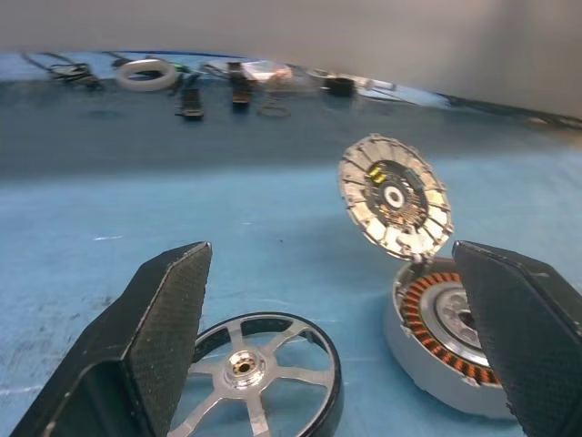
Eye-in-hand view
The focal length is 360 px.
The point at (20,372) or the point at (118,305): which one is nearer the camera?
point at (118,305)

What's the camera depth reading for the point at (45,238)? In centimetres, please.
27.7

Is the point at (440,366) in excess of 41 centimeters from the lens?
nope

